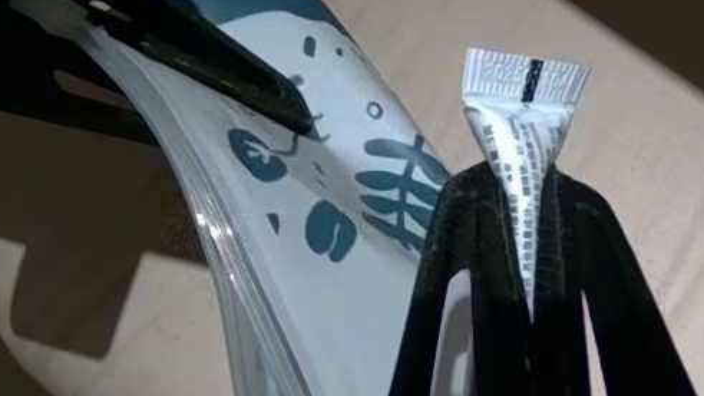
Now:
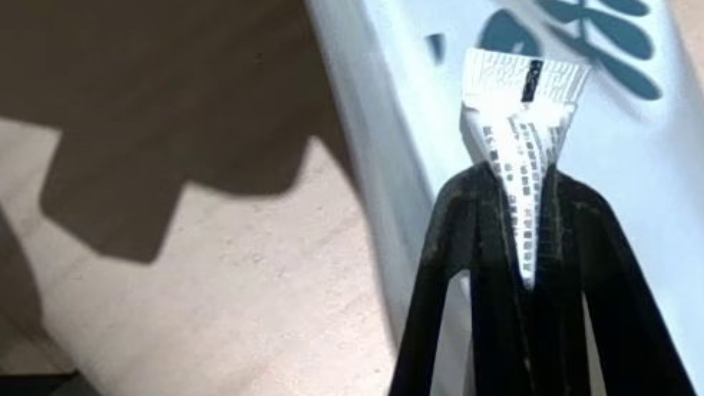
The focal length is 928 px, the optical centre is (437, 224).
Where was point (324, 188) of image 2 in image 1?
hidden
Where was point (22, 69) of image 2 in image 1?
[40, 204]
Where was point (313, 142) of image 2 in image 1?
hidden
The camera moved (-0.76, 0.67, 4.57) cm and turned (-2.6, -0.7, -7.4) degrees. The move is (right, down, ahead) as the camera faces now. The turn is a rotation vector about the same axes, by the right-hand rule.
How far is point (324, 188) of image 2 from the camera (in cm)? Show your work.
Same point in image 1: hidden, so can't triangulate
Depth by eye ~ 25.2 cm
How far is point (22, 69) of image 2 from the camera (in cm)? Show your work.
Same point in image 1: (40, 204)
Lens distortion: small
Corrected for the turn = (40, 204) rotated by (2.6, 0.7, 7.4) degrees = (61, 112)
Parallax in y = 112 - 69 = 43 px
Pixels from centre = 112 - 224 = -112 px
Depth = (focal length * move down - pixels from centre * move ahead) / parallax = (928 * 0.67 - (-112) * 4.57) / 43 = (621.76 - (-511.84)) / 43 = 1133.6 / 43 = 26.4 cm
